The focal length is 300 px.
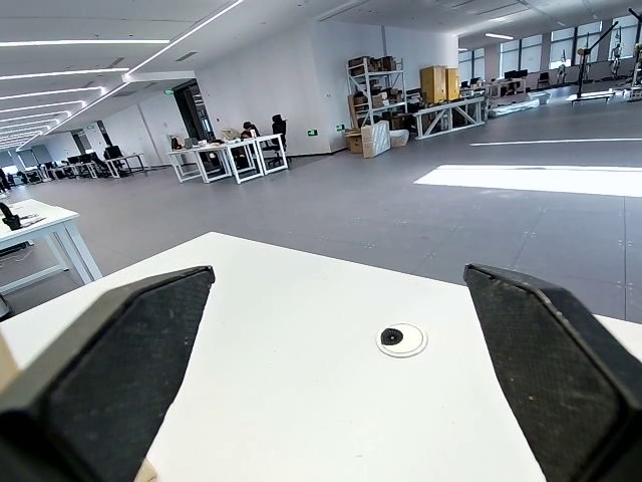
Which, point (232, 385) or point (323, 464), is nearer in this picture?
point (323, 464)

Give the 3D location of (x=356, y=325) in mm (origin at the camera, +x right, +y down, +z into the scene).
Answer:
(30, 89, 388)

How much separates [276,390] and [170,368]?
0.27 metres

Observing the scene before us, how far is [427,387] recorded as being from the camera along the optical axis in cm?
28.9

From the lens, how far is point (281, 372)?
0.34 m

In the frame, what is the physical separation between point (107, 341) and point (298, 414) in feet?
0.88

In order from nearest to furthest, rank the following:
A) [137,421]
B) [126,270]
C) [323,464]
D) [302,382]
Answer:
[137,421], [323,464], [302,382], [126,270]

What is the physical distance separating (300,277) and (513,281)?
0.47 meters

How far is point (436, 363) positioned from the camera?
1.028ft

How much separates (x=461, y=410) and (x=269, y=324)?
258 millimetres

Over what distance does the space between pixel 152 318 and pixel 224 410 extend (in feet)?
0.94

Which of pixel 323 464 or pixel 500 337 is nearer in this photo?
pixel 500 337

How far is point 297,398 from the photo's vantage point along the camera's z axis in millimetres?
306

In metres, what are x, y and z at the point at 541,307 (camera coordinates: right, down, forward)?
(0.044, 0.011, 0.065)

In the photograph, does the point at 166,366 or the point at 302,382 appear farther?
the point at 302,382

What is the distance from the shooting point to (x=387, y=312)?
0.40m

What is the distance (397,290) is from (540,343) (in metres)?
0.38

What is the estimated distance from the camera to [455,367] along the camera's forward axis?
0.30 m

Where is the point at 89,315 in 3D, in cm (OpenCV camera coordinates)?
(-4.9, 1.2, 6.1)

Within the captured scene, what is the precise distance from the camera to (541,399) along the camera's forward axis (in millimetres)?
65

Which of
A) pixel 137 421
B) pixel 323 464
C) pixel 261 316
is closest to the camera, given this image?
pixel 137 421

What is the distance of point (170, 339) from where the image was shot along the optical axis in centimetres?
7.5

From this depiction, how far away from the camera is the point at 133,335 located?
0.06m
